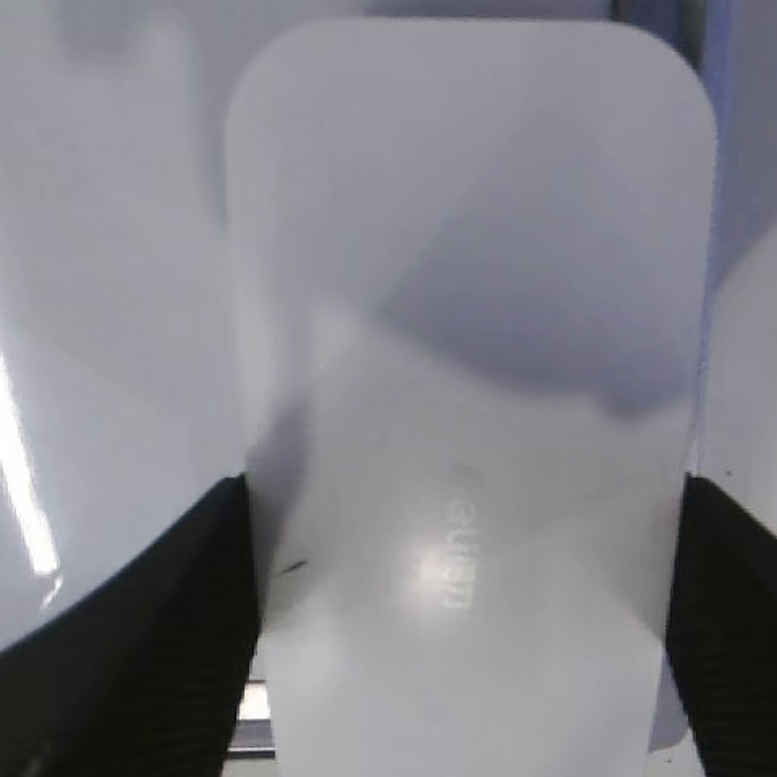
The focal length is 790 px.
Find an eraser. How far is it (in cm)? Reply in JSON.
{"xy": [468, 407], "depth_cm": 10.4}
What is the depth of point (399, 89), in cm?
9.3
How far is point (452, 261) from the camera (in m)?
0.098
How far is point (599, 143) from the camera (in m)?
0.094
